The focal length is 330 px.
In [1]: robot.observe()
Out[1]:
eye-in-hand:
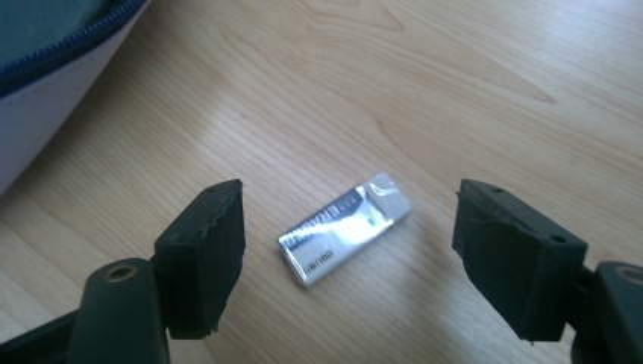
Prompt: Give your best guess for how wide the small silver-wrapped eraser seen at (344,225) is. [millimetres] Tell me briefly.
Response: The breadth of the small silver-wrapped eraser seen at (344,225) is about 18 millimeters.

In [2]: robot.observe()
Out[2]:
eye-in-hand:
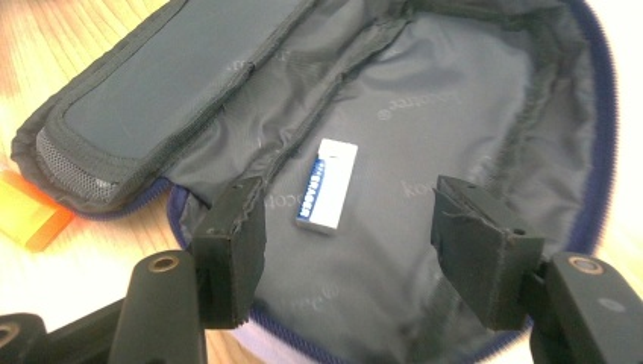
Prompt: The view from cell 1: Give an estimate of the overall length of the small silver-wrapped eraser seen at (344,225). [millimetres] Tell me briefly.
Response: The estimate for the length of the small silver-wrapped eraser seen at (344,225) is 44 millimeters.

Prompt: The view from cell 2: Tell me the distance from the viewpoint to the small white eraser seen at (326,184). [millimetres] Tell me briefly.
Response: The camera is separated from the small white eraser seen at (326,184) by 149 millimeters.

